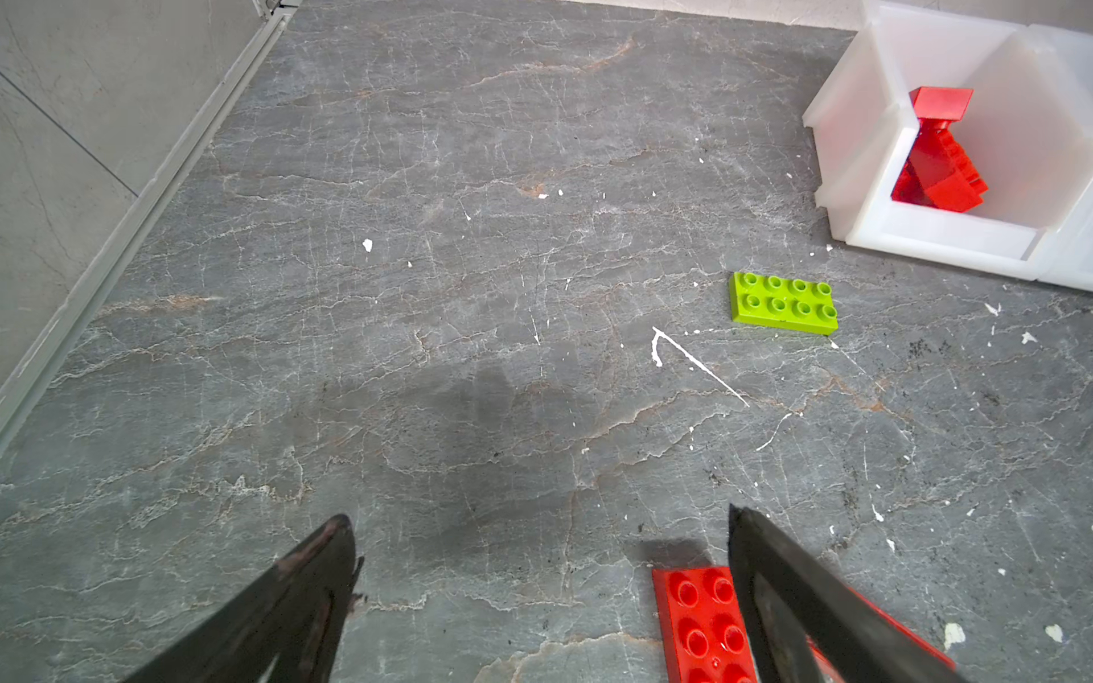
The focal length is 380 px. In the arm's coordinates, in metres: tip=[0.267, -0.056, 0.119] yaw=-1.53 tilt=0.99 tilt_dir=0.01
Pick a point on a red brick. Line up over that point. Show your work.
Red brick: pixel (701, 626)
Going straight down, the gripper lands at: (533, 554)
Gap right in the picture ≈ 0.071 m
Gap up in the picture ≈ -0.026 m
Picture right, in the arm's axes = (cos(yaw), sin(yaw)) = (cos(-1.53), sin(-1.53)) = (0.041, -0.999)
Picture up, in the arm's axes = (-sin(yaw), cos(yaw)) = (0.999, 0.041)
Move = gap right × picture right + gap up × picture up = 0.071 × (0.041, -0.999) + (-0.026) × (0.999, 0.041) = (-0.023, -0.072) m
New position = tip + move = (0.267, -0.056) + (-0.023, -0.072) = (0.244, -0.128) m
Length of the move = √((-0.023)² + (-0.072)²) = 0.076 m
Already lined up (within 0.02 m)? 0.076 ≥ 0.02, so no
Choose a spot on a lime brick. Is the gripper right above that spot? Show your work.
Lime brick: pixel (783, 302)
Going straight down, the gripper lands at: (533, 554)
Gap right in the picture ≈ 0.159 m
Gap up in the picture ≈ 0.129 m
Picture right, in the arm's axes = (cos(yaw), sin(yaw)) = (cos(-1.53), sin(-1.53)) = (0.041, -0.999)
Picture up, in the arm's axes = (-sin(yaw), cos(yaw)) = (0.999, 0.041)
Move = gap right × picture right + gap up × picture up = 0.159 × (0.041, -0.999) + 0.129 × (0.999, 0.041) = (0.135, -0.154) m
New position = tip + move = (0.267, -0.056) + (0.135, -0.154) = (0.402, -0.210) m
Length of the move = √(0.135² + (-0.154)²) = 0.205 m
Lined up (within 0.02 m)? 0.205 ≥ 0.02, so no
